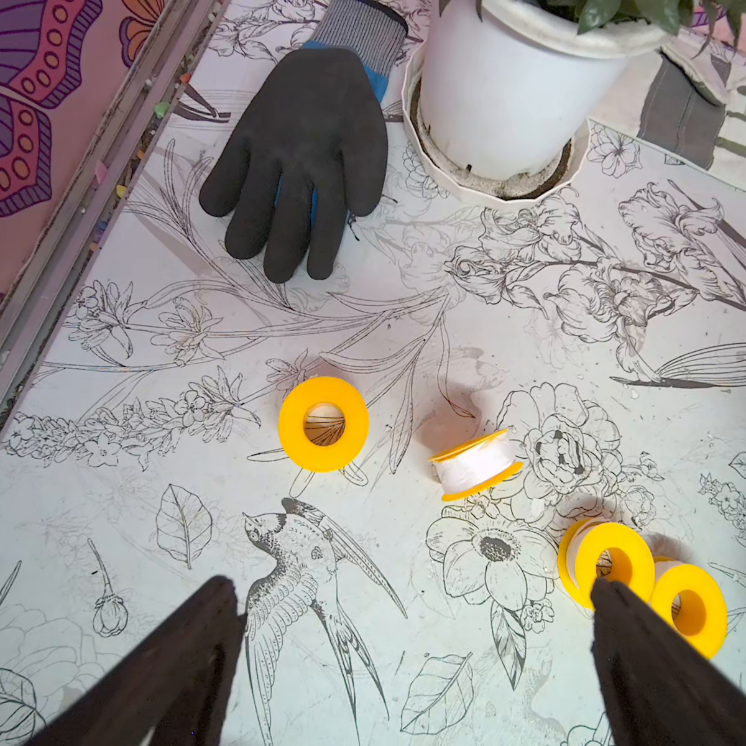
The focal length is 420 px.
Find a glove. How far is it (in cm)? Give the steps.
Position in the image: (299, 169)
Edges: (254, 96), (383, 179)
Size in pixels = √((383 - 254)² + (179 - 96)²) = 153 px
Physical size ≈ 11.1 cm
Distance from the camera = focal length · physical size / size in pixels = 420 · 11.1 / 153 = 30.5 cm
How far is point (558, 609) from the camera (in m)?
0.296
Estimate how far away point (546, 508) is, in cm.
31.1
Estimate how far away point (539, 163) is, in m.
0.347
